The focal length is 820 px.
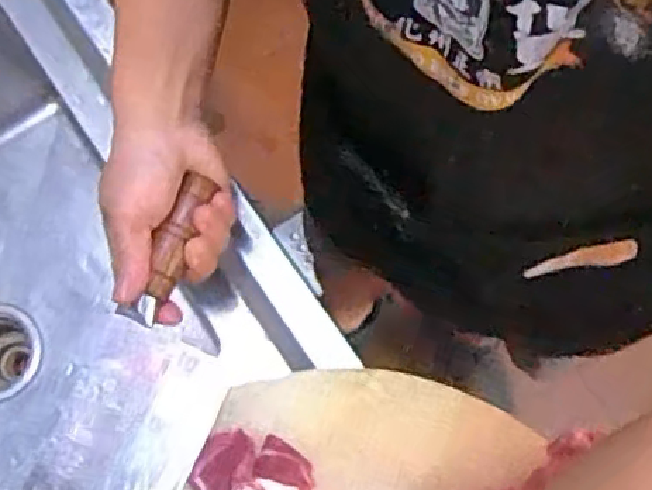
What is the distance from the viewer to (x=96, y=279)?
0.906m

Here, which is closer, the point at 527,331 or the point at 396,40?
the point at 396,40

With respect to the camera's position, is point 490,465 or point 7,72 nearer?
point 490,465

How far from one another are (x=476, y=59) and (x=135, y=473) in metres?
0.345

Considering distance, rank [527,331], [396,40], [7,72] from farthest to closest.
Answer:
1. [7,72]
2. [527,331]
3. [396,40]

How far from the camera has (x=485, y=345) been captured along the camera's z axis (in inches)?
47.65

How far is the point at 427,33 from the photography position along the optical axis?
0.335 meters

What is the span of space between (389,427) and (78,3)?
1.431ft

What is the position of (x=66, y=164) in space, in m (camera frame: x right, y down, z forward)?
(-0.298, -0.093, 0.948)

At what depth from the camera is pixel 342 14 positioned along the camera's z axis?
19.80 inches

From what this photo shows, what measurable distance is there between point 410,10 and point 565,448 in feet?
0.945

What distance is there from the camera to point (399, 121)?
0.519 meters

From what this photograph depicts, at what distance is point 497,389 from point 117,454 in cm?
79.5

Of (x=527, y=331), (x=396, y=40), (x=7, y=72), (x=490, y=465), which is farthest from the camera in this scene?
(x=7, y=72)

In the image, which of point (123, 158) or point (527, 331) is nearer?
point (123, 158)

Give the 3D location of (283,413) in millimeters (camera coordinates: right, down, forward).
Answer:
(-27, 109, 523)

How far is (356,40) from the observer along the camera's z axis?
0.505m

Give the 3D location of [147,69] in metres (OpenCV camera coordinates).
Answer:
(-0.112, -0.109, 0.518)

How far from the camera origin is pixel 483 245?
21.71 inches

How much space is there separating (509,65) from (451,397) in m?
0.269

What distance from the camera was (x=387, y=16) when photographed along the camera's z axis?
34.3 centimetres

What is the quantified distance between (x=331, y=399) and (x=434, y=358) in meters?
0.670

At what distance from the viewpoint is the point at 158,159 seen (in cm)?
52.7
